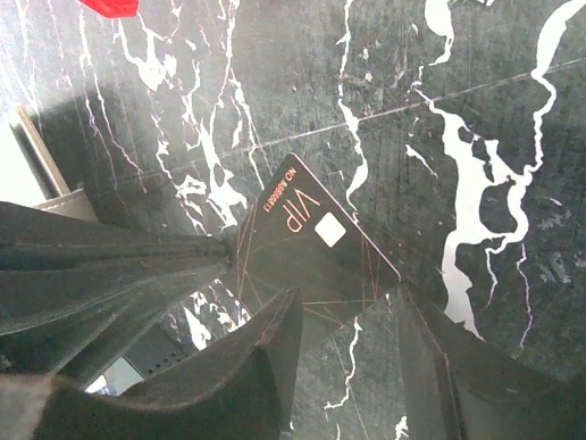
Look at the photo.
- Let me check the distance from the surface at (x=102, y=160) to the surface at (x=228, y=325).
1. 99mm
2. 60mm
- 1.
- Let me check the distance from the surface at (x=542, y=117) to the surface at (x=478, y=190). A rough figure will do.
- 24mm.
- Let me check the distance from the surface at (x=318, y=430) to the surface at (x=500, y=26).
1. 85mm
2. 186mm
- 2.
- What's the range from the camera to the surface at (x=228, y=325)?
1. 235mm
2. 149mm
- 1.
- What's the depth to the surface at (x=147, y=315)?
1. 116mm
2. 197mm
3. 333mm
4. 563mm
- 2.
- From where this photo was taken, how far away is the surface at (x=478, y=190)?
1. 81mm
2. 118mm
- 2.
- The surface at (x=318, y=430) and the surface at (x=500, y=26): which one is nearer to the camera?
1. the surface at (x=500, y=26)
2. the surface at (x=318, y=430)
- 1.
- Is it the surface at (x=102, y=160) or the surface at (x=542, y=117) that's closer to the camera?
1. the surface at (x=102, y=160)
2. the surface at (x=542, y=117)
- 2.
